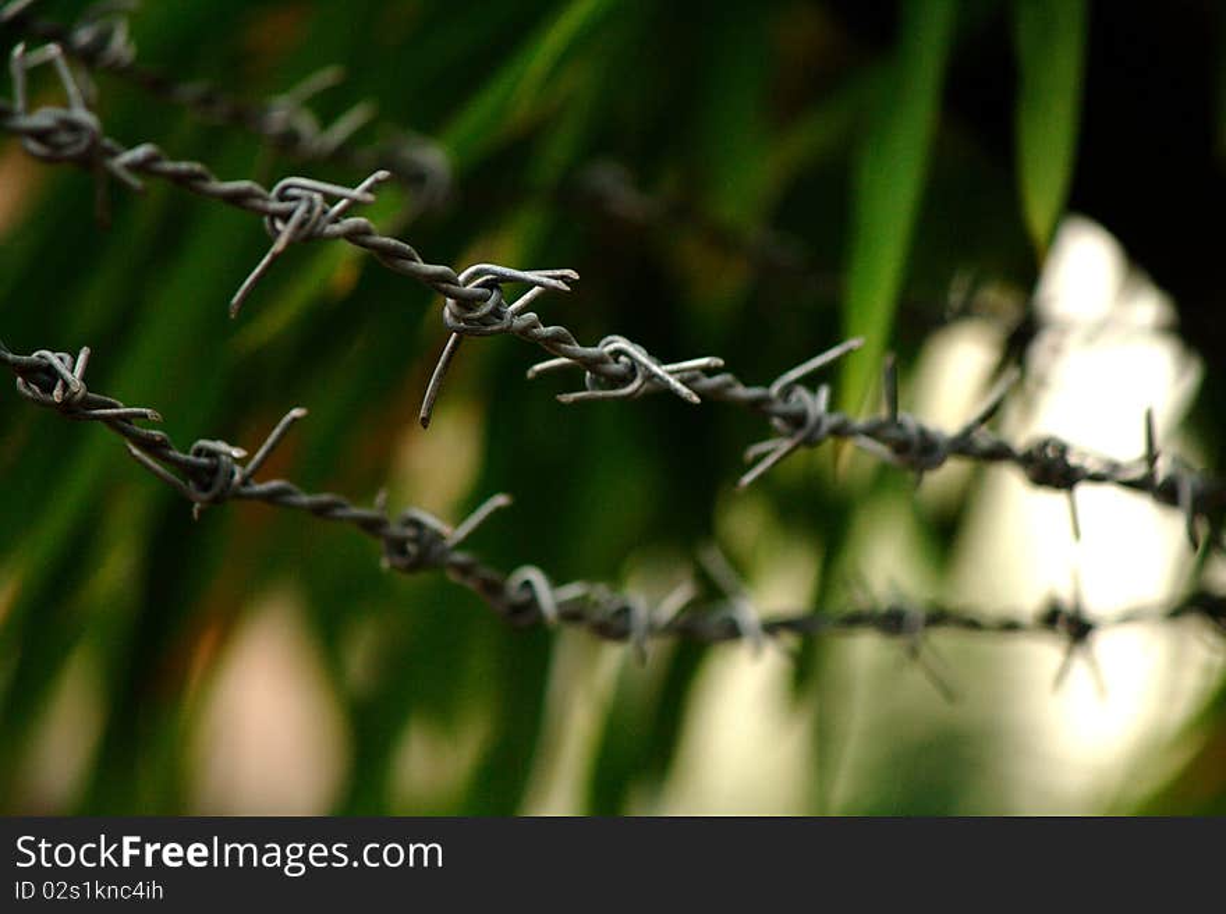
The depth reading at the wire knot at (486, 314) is 31.9 centimeters.
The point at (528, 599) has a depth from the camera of 42.1 centimeters.
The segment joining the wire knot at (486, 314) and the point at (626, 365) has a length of 3.8 centimeters.
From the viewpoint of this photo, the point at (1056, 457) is 41.4 centimeters away.
